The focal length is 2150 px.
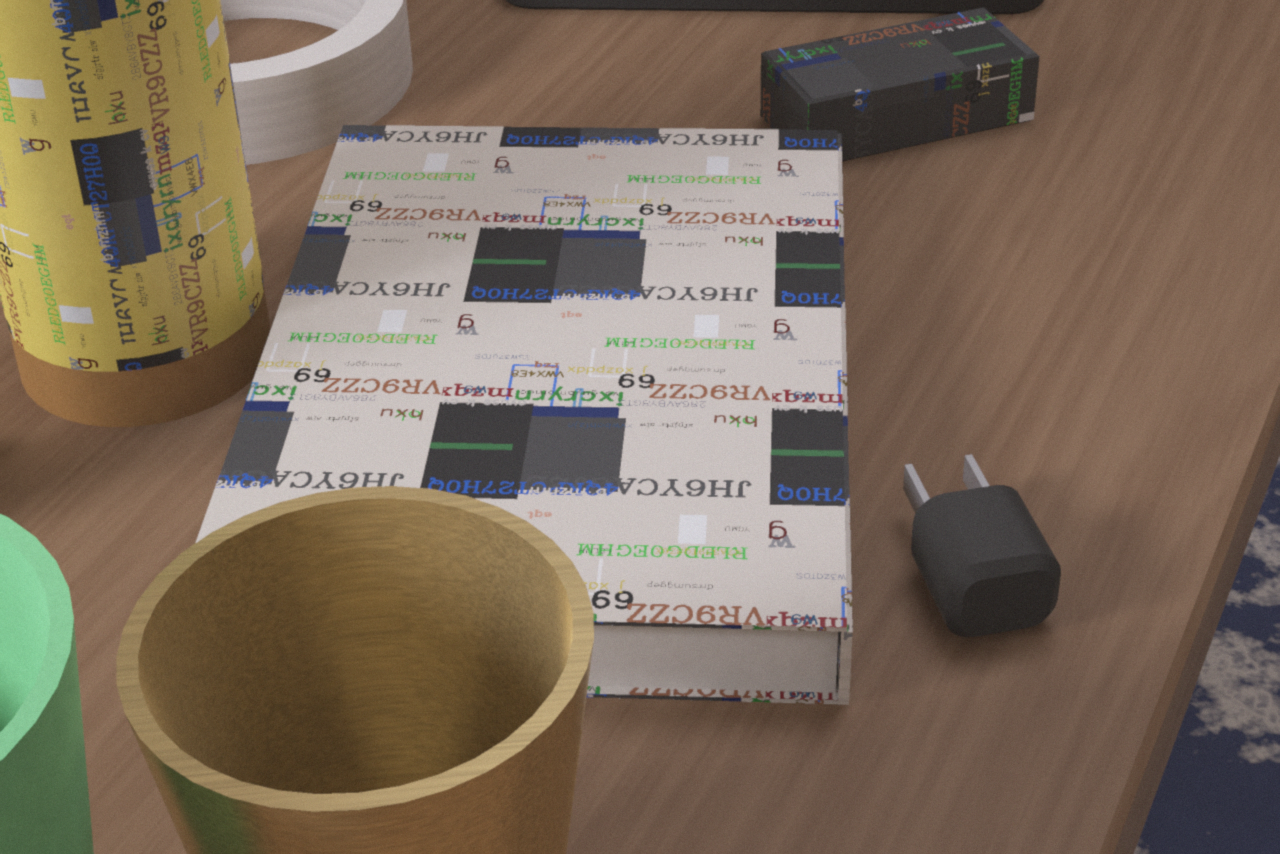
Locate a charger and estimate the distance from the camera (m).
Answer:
(982,555), 0.400 m

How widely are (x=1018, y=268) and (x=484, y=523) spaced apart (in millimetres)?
226

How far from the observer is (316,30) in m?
0.621

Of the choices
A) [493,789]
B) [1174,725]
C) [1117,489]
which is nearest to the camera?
[493,789]

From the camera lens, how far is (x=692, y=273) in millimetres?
479

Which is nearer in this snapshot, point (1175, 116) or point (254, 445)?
point (254, 445)

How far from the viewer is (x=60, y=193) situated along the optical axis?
435 mm

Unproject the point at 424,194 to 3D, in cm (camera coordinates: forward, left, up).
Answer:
(50.9, 5.1, 5.5)

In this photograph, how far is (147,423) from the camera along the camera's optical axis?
470 millimetres

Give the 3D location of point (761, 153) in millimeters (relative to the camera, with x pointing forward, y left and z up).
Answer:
(521, -29, 66)

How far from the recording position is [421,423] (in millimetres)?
437

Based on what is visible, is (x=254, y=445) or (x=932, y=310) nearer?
(x=254, y=445)

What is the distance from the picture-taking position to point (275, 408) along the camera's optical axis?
1.450 feet

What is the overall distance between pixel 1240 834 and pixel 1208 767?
0.060m

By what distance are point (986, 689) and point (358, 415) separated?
0.138 metres

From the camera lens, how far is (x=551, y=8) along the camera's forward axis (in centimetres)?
62.8

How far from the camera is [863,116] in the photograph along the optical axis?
54.8 cm

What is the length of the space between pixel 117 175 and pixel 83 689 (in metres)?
0.104
